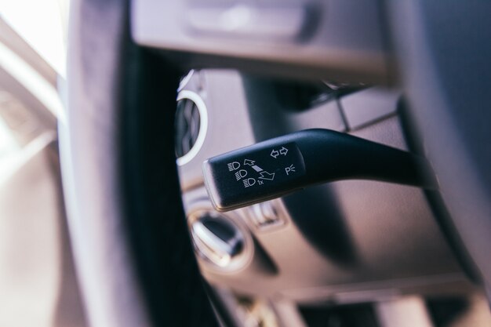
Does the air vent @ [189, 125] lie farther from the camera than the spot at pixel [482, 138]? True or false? True
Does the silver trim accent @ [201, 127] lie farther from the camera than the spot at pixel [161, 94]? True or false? True
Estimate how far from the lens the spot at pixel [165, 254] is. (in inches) Approx. 21.9in
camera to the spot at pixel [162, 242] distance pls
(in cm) Approx. 55.8cm
